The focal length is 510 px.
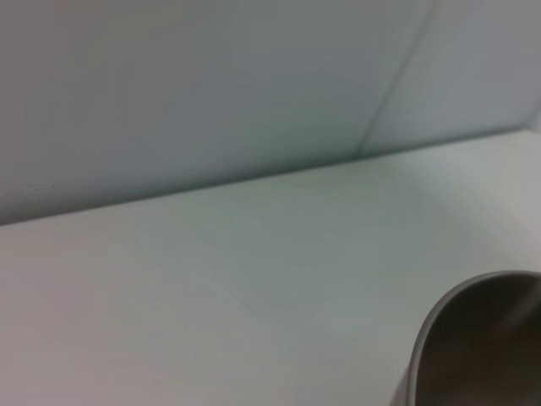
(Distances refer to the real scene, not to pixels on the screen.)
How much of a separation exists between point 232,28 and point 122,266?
186 millimetres

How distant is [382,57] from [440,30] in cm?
7.3

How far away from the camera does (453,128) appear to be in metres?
0.674

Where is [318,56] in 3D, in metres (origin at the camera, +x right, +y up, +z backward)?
(0.045, 0.126, -0.438)

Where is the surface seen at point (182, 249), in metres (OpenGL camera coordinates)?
(-0.062, -0.034, -0.388)

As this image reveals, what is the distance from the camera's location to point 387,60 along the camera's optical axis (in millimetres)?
497

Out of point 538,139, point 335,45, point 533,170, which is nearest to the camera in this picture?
point 335,45

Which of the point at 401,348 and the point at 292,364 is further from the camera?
the point at 401,348

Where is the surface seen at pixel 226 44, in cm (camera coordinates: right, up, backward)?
(-2.8, 11.7, -37.7)

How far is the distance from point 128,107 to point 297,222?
17.5cm

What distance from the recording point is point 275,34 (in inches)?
15.58

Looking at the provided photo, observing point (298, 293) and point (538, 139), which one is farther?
point (538, 139)

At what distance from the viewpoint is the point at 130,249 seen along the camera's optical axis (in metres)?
0.373

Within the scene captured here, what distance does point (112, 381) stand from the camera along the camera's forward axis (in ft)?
0.961

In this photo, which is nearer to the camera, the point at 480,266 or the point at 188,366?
the point at 188,366

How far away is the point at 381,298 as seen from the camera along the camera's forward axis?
0.410 metres

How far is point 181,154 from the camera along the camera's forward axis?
1.407ft

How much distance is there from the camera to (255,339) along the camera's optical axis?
0.344m

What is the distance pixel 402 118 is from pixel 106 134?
0.346 meters

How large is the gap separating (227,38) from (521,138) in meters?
0.570

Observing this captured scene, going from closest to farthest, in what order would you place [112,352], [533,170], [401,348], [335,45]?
[112,352], [401,348], [335,45], [533,170]

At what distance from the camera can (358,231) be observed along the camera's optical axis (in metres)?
0.471

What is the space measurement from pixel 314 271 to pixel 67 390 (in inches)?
7.90
